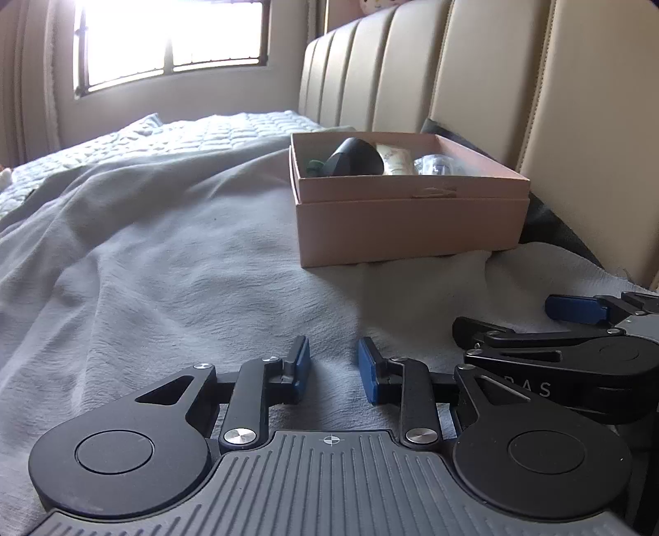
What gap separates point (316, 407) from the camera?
128mm

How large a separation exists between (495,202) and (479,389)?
0.192 m

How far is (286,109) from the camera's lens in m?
1.899

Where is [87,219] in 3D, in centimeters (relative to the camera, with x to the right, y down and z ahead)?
(-23.9, -5.1, 23.1)

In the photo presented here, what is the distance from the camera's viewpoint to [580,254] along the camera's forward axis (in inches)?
8.08

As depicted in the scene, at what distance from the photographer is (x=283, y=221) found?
28.1cm

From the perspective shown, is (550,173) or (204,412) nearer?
(204,412)

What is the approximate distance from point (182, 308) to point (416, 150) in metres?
0.336

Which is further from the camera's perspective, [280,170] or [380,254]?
[280,170]

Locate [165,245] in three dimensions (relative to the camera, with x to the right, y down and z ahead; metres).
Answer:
(-0.145, -0.022, 0.243)

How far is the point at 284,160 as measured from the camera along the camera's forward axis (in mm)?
389

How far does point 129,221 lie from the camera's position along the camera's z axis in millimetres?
263

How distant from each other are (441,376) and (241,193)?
0.976 ft

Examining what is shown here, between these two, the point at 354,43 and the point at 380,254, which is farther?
the point at 354,43

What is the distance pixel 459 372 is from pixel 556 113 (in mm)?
277

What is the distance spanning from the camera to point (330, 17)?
95.5 centimetres

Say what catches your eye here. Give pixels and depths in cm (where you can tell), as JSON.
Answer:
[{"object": "quilted mattress", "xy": [185, 136]}, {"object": "bright window", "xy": [169, 37]}, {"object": "pink cardboard box", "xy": [412, 222], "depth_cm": 21.9}, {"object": "cream tube", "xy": [393, 158], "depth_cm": 32.7}]

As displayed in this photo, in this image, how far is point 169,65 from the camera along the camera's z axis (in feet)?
4.980
